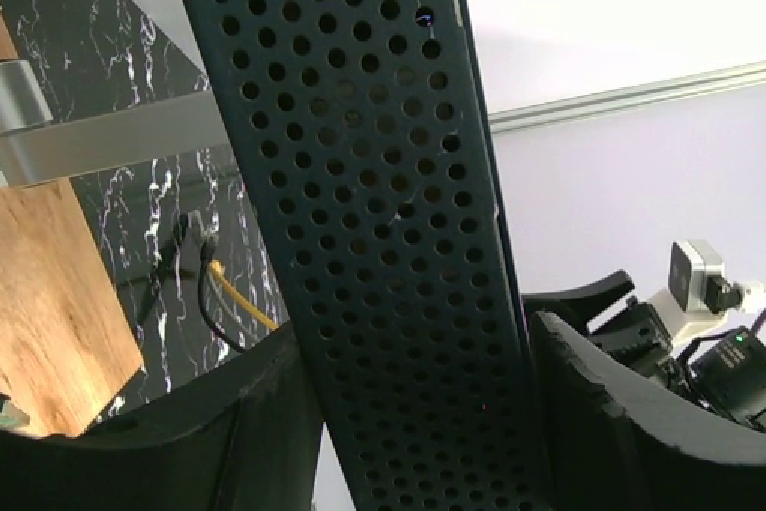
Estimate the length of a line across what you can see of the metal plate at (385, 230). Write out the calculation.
Real size ≈ 4.2 cm
Endpoints: (269, 252), (501, 210)
Size in pixels = √((501 − 269)² + (252 − 210)²) = 236 px
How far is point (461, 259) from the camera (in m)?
0.103
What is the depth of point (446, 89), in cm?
9.3
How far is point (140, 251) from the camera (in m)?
0.541
